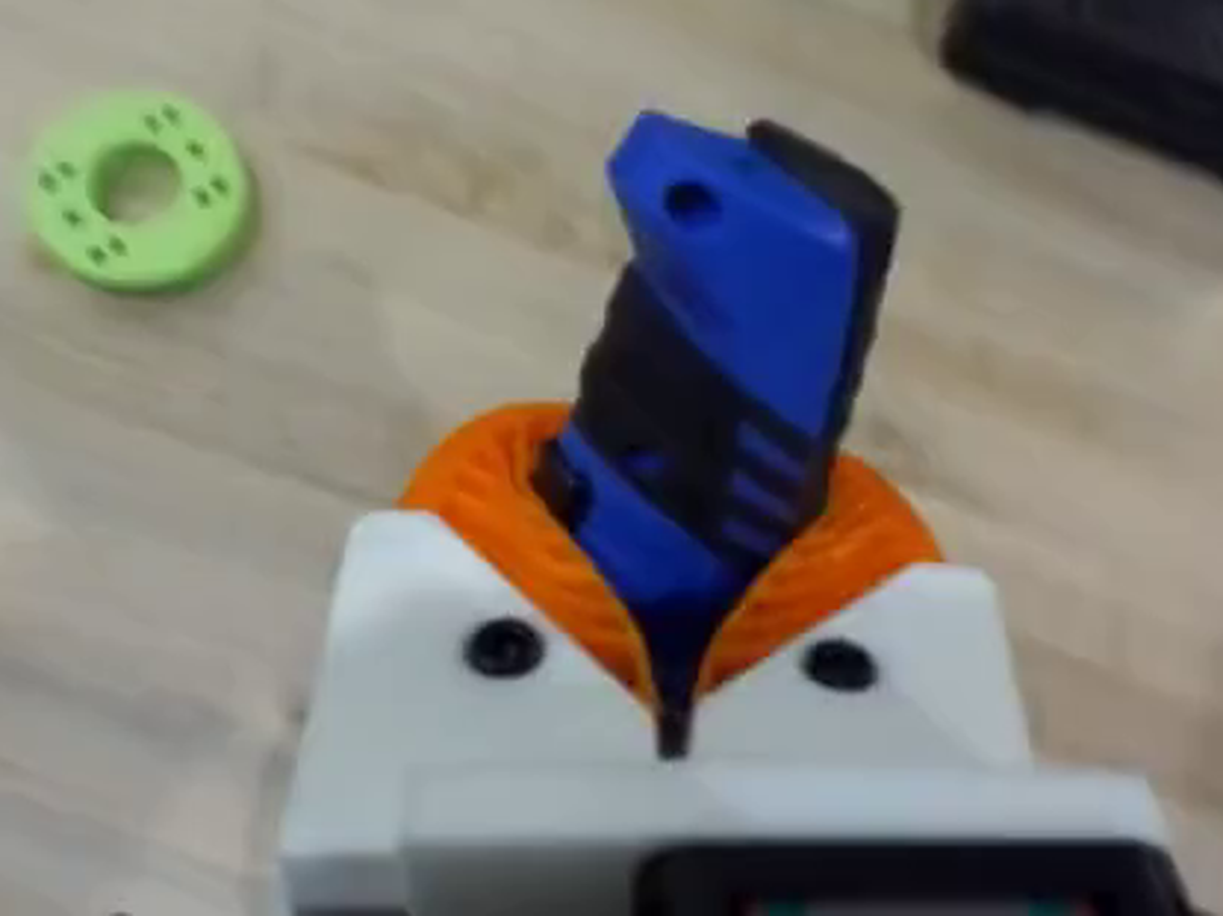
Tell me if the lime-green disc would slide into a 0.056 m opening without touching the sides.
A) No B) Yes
A) No
